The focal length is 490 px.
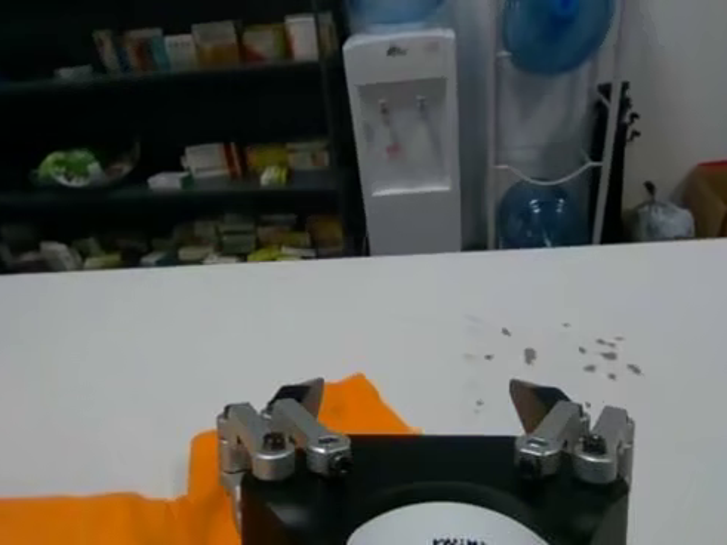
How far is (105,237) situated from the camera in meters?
2.047

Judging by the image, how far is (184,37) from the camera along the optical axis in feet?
5.276

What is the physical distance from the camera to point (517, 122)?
169.0 centimetres

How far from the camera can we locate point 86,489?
30.5 centimetres

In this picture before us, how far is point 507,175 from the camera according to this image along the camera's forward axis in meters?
1.587

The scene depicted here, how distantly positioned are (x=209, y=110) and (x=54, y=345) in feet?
5.029

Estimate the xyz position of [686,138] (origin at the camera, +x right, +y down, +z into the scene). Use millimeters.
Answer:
(1135, -471, 1622)

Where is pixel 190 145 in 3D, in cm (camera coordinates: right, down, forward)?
(-65.3, -48.0, 188.2)

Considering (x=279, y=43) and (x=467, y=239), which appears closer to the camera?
(x=279, y=43)

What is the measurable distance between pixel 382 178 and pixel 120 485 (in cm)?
126.9

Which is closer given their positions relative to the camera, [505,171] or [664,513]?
[664,513]

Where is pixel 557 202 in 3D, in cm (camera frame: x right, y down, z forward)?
(62.9, -22.7, 153.0)

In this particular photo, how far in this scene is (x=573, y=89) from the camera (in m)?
1.608

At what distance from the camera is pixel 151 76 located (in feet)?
4.972

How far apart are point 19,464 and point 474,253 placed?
39.1 centimetres

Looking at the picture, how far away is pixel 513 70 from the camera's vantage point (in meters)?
1.606

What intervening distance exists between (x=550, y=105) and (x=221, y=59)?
1.118 m

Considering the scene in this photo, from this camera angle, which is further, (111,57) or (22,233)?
(22,233)

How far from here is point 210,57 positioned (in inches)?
63.44

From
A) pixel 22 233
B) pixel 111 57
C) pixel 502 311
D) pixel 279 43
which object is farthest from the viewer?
pixel 22 233

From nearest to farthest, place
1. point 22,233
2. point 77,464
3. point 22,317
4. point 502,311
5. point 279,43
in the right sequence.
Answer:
point 77,464 → point 502,311 → point 22,317 → point 279,43 → point 22,233

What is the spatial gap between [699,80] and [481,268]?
1603mm

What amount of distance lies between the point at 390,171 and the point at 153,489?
4.171 ft
